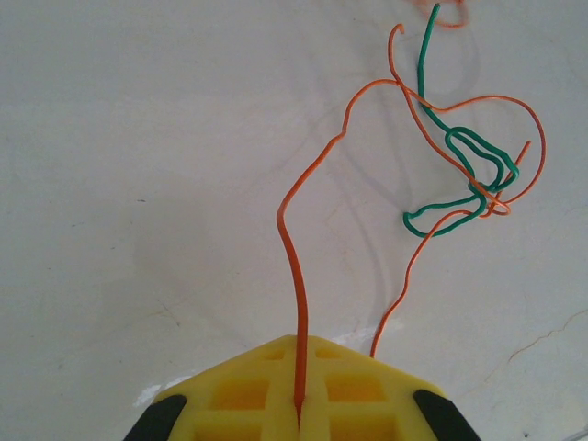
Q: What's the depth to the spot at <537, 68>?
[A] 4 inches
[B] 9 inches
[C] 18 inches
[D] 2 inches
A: [B]
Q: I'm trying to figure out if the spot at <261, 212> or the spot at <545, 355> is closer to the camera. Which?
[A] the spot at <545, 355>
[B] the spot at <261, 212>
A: [B]
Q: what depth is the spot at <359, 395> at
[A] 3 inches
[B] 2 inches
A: [A]
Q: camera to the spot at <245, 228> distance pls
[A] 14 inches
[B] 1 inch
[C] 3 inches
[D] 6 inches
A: [D]
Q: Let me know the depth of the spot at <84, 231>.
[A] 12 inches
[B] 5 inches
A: [B]
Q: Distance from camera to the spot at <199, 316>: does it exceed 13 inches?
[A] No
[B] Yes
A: [A]
